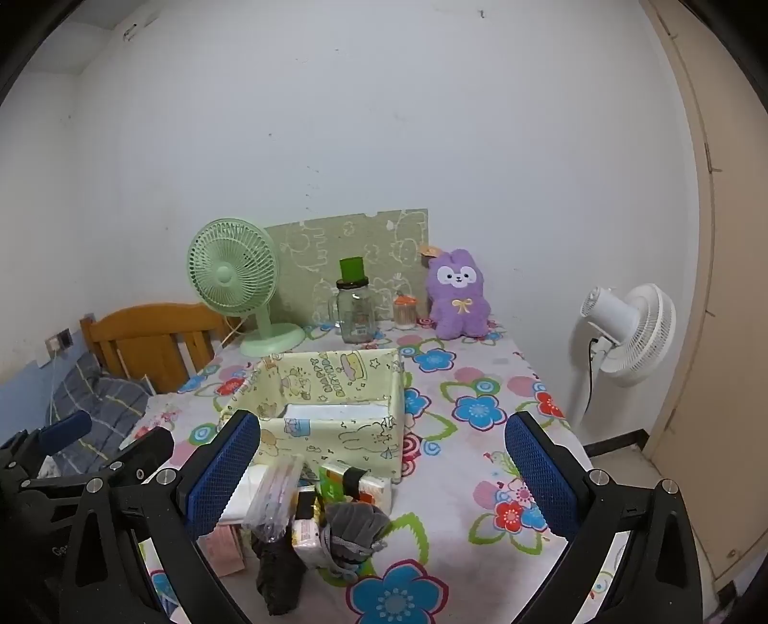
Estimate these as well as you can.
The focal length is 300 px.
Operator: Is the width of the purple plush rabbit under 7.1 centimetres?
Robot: no
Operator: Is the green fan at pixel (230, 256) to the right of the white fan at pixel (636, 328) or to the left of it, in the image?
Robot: left
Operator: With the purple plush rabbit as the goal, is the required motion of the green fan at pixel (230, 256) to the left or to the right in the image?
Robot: right
